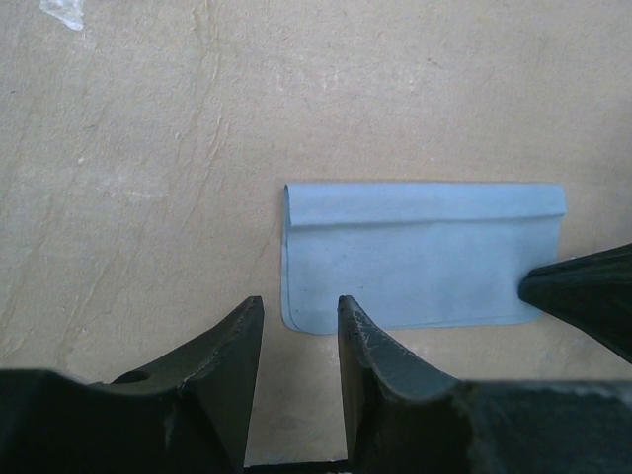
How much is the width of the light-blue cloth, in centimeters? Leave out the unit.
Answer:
6.6
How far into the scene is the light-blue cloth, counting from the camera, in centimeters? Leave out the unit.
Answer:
17.8
